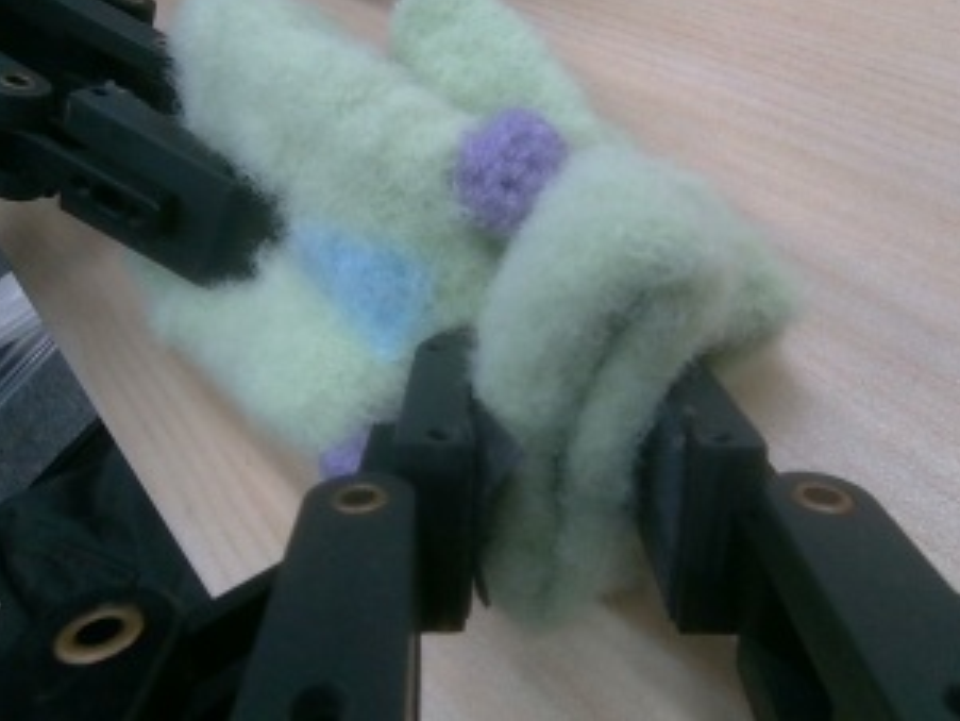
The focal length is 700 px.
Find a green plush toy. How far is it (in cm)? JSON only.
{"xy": [483, 215], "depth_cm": 8.5}
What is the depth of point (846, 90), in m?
0.130
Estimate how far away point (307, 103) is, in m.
0.106
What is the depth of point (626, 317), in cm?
7.3
